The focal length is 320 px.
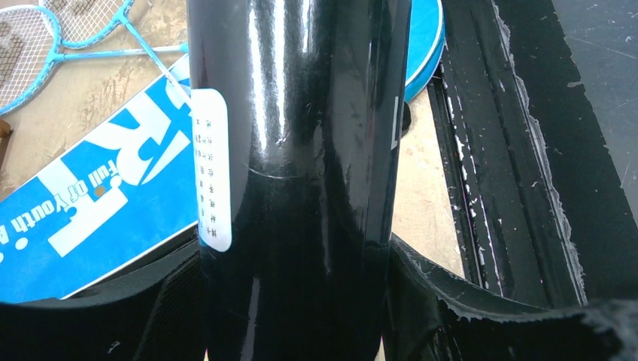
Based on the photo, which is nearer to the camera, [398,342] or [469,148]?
[398,342]

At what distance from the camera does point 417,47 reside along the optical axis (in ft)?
1.02

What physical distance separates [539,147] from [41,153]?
547 mm

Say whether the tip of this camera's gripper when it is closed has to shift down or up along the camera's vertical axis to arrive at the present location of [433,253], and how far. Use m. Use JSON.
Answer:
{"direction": "down", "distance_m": 0.032}

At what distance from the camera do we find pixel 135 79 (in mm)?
407

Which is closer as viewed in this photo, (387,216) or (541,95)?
(387,216)

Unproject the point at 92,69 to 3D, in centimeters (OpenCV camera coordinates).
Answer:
(-31.1, -15.3, 42.9)

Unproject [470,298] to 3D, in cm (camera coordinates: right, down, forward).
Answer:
(3.7, 2.9, 8.1)

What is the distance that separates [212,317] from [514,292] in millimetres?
231

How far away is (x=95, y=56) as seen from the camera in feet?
1.42

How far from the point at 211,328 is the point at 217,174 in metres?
0.05

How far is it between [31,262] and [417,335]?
388 mm

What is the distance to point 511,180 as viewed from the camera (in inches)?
10.46

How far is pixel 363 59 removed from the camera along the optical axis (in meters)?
0.07

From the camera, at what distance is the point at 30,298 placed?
1.006 feet

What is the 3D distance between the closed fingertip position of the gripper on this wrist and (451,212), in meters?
0.17

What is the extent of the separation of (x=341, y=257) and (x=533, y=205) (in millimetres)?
236

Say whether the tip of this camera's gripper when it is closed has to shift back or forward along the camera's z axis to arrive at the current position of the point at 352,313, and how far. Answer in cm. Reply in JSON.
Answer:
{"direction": "back", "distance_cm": 5.8}

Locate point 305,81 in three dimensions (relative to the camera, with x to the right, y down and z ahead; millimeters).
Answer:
(-4, -22, 69)

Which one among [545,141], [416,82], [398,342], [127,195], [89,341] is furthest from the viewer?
[127,195]

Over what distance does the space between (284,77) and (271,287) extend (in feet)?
0.17

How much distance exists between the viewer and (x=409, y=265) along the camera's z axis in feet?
0.35

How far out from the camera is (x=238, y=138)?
0.07 metres

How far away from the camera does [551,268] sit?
0.24 meters

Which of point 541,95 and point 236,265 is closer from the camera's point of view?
point 236,265

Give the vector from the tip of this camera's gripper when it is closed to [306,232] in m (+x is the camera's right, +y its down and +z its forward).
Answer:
(0.004, -0.013, -0.070)

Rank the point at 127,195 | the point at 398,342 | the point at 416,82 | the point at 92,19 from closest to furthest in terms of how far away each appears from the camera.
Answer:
the point at 398,342
the point at 416,82
the point at 127,195
the point at 92,19
